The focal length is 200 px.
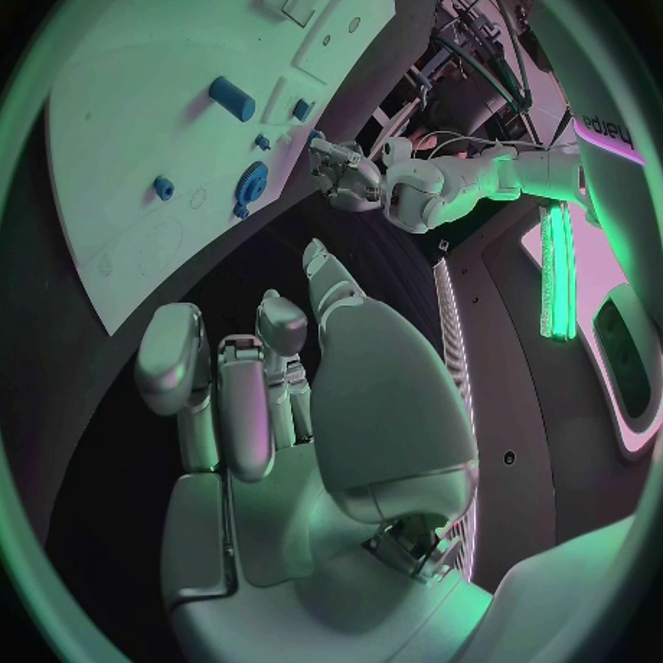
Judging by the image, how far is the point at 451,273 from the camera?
2350mm

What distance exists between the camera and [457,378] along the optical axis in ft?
4.793

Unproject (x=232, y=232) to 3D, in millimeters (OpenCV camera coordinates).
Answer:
(-192, -154, 329)

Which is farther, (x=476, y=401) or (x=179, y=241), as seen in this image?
(x=476, y=401)

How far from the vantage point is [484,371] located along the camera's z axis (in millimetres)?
1296

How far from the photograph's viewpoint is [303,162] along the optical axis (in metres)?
0.386

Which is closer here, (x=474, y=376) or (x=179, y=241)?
(x=179, y=241)

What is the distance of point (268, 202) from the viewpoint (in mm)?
377

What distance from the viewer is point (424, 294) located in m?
2.072

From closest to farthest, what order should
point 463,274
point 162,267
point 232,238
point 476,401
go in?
point 162,267
point 232,238
point 476,401
point 463,274

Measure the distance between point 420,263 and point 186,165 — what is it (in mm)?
2783

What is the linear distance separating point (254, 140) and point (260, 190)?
2.98 inches

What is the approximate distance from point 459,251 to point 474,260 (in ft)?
1.384

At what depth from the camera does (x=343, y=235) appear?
1.371 meters

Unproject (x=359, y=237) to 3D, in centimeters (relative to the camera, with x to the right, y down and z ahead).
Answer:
(23.6, -62.8, 152.9)

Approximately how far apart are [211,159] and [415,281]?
86.31 inches

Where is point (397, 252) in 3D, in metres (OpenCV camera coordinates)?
(0.719, -0.685, 1.983)

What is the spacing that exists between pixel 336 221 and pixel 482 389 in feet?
5.119

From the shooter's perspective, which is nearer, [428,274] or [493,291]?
[493,291]

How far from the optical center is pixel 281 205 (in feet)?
1.575

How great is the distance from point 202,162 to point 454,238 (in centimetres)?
320.1

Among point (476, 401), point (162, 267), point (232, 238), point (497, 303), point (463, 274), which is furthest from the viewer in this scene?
point (463, 274)

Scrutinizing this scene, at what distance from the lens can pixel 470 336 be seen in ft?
5.218
